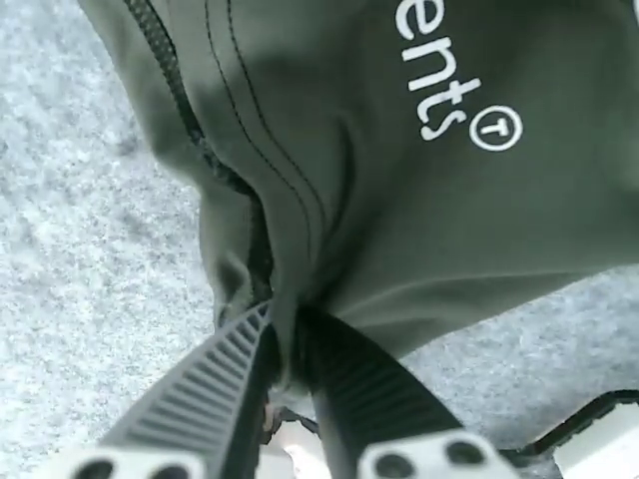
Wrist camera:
In camera coordinates, the surface at 38,35 has a depth of 136 millimetres.
In camera coordinates, the surface at 601,116 has a depth of 138 millimetres.
In camera coordinates, the surface at 89,258 has a depth of 180 millimetres.
